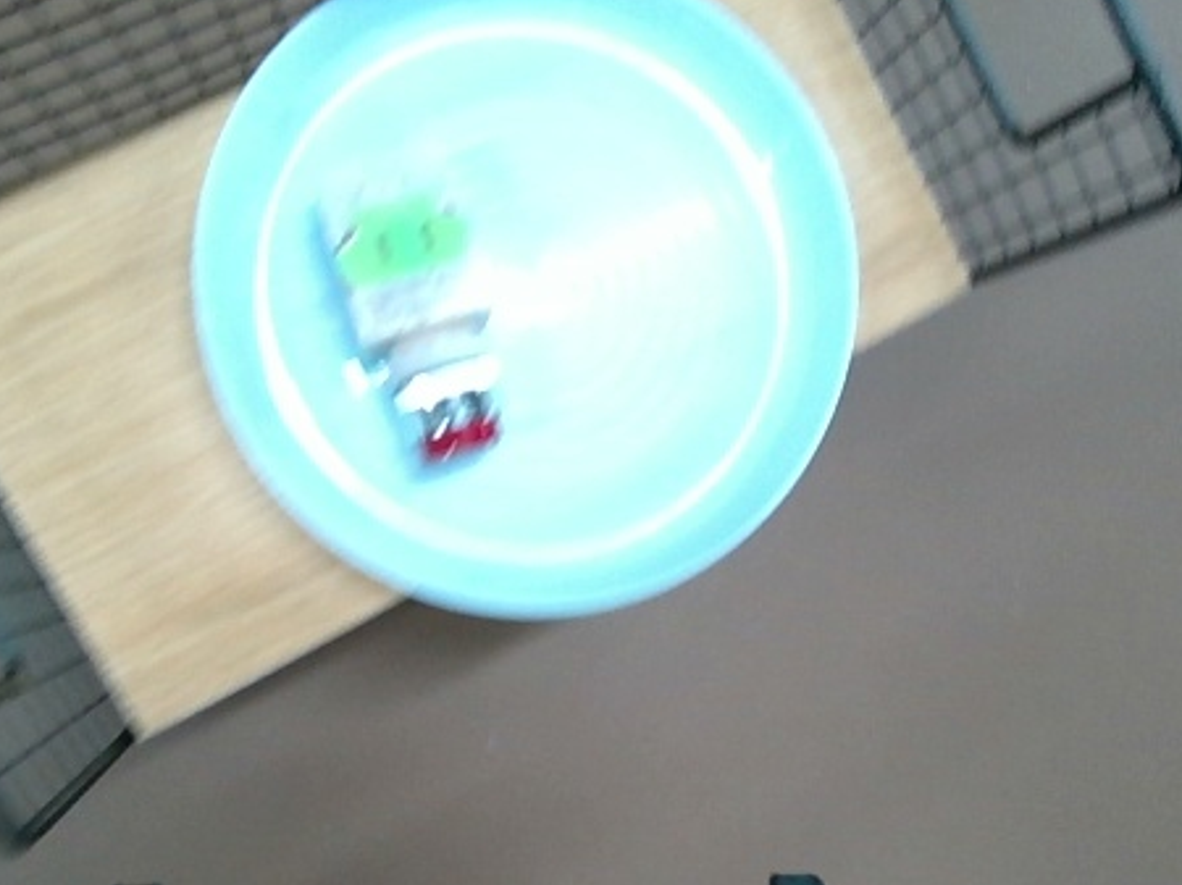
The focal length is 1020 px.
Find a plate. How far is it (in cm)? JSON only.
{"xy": [639, 172], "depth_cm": 30.6}
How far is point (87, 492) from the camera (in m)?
0.283
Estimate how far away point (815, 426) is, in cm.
30.0
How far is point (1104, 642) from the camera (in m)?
0.506
